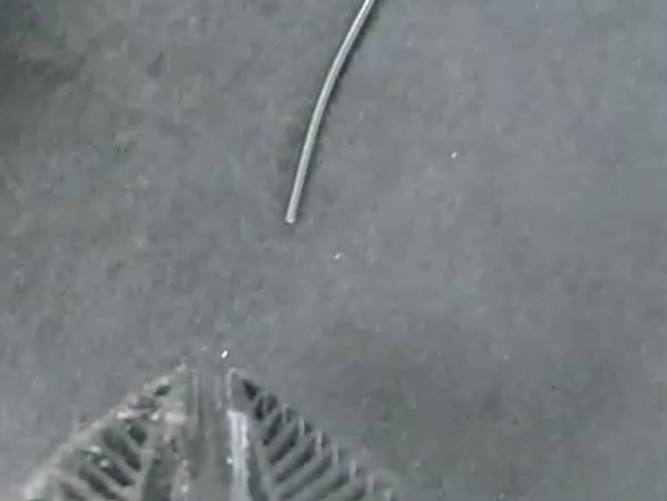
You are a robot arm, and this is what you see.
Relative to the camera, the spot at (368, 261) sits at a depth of 21cm.
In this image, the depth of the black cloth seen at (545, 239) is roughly 22cm.
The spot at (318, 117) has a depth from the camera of 20cm.
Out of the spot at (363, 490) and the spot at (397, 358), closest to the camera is the spot at (363, 490).
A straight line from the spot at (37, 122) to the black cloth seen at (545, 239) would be 14cm long.
